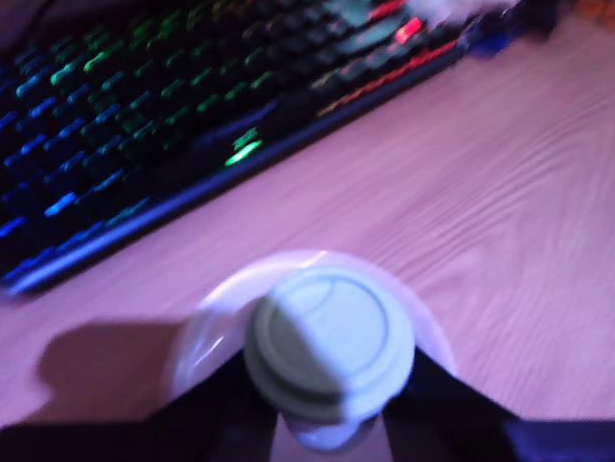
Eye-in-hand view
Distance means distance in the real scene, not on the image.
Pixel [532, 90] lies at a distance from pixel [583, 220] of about 0.124m.
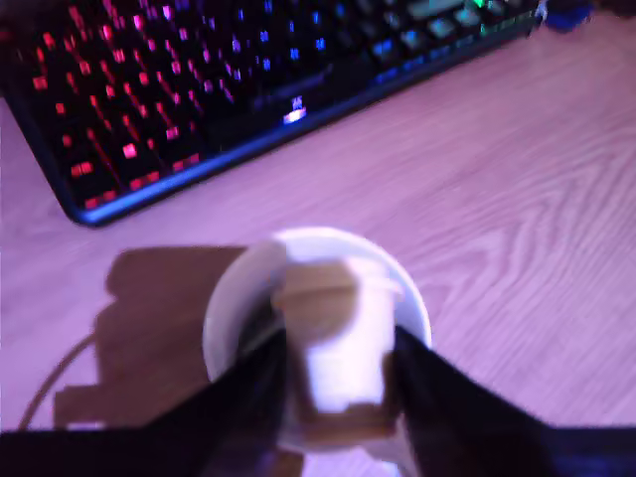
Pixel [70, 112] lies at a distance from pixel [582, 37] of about 0.388m.
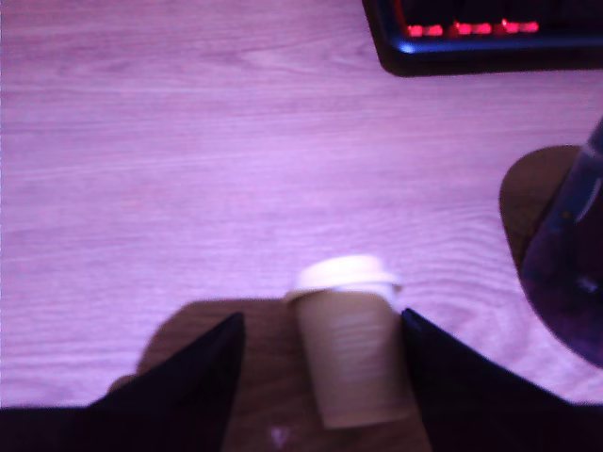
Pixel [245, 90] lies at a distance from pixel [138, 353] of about 0.133m.
